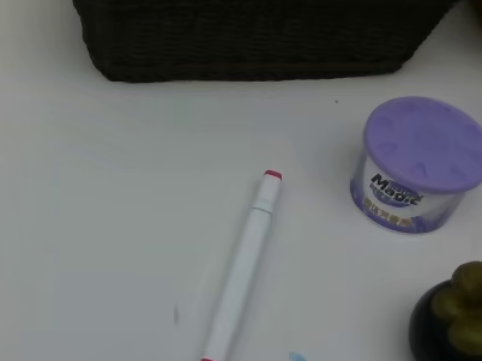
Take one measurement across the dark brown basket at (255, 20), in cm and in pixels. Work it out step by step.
Real span ≈ 30.2 cm
Opposite edges: (79, 14), (445, 14)
Apparent span = 445 − 79 = 366 px
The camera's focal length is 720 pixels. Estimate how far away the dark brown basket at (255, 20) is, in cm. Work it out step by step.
Depth = focal length × real span / apparent span = 720 × 30.2 / 366 = 59.4 cm
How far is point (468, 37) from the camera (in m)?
0.76
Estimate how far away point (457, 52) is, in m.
0.74
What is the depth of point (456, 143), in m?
0.55
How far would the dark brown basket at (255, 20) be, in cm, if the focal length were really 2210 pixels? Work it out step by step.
Depth = focal length × real span / apparent span = 2210 × 30.2 / 366 = 182.4 cm
